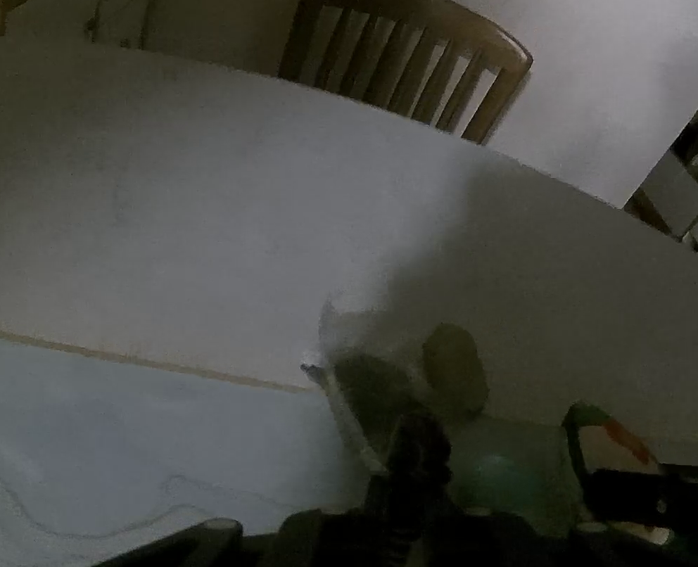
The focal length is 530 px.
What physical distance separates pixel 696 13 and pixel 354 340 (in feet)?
3.99

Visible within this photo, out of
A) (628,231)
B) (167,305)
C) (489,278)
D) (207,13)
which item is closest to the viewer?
(167,305)

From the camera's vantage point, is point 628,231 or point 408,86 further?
point 408,86

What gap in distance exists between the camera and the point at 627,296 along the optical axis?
1.251ft

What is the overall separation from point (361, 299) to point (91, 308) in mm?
136

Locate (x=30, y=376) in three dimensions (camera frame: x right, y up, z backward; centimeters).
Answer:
(-13.0, -3.2, -18.1)

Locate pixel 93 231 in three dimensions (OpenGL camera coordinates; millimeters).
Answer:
(-131, 30, -246)

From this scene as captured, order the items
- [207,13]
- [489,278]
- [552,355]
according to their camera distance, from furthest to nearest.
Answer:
[207,13], [489,278], [552,355]

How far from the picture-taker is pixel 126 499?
16.3 cm

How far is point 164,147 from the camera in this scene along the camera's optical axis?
0.31 meters

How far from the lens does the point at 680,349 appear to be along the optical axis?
0.36 metres

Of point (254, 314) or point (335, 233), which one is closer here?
point (254, 314)

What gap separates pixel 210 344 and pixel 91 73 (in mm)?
277

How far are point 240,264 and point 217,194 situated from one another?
58 mm

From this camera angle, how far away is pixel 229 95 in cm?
38.5

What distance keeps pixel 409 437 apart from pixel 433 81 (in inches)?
37.88

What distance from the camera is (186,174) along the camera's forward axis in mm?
301

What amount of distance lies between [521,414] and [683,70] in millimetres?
1199

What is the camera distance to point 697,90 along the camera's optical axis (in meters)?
1.04

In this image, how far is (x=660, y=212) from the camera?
2551mm

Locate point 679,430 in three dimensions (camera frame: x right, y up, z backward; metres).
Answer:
(0.219, -0.092, -0.288)

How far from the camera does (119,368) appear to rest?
0.20 metres

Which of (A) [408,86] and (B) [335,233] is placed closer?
(B) [335,233]
